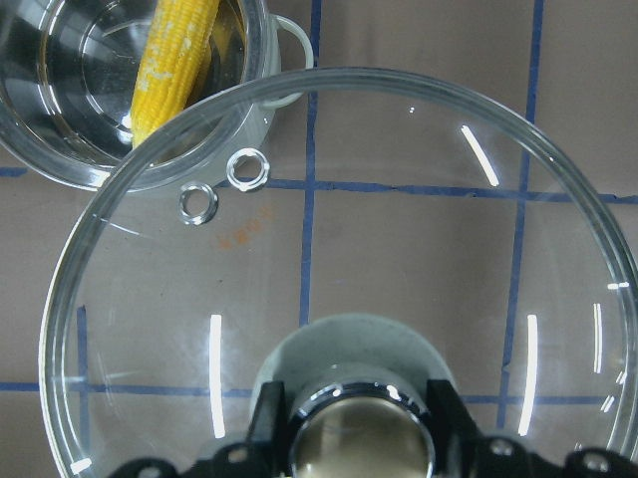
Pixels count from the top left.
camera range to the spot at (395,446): 12.3 cm.
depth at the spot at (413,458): 12.3 cm.
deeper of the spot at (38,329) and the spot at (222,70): The spot at (38,329).
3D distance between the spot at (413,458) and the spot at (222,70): 39.9 cm.
